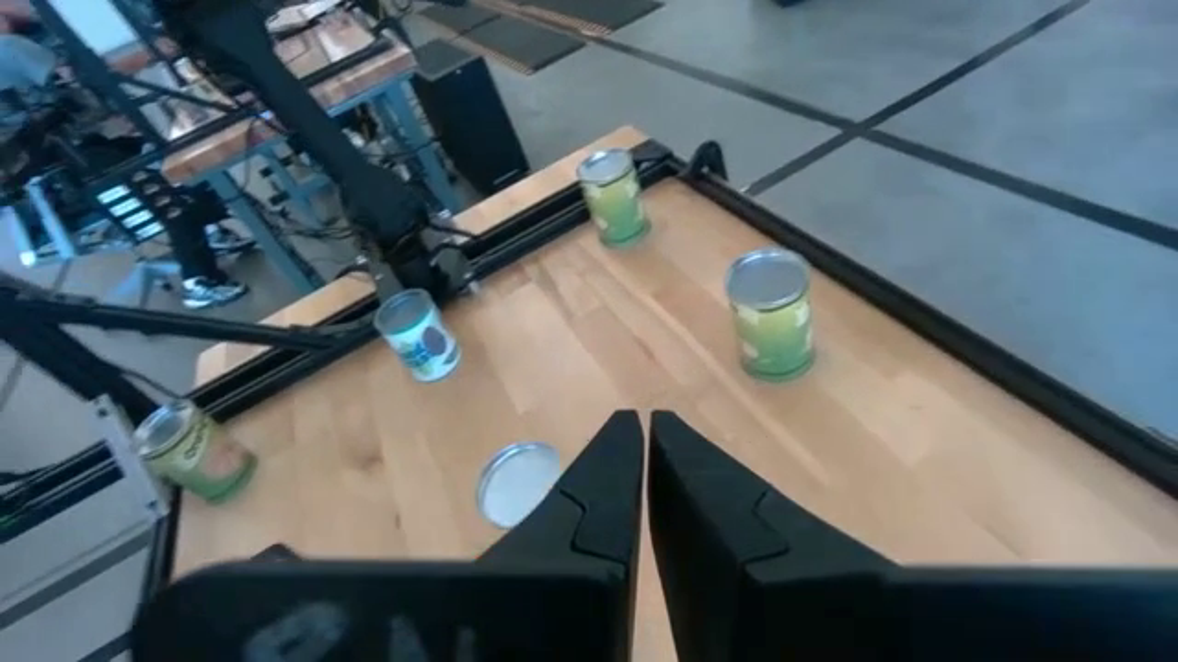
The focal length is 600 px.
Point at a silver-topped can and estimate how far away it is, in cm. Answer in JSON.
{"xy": [519, 482], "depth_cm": 42.0}
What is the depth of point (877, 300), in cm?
54.8
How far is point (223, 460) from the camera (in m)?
0.629
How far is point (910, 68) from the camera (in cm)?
241.2
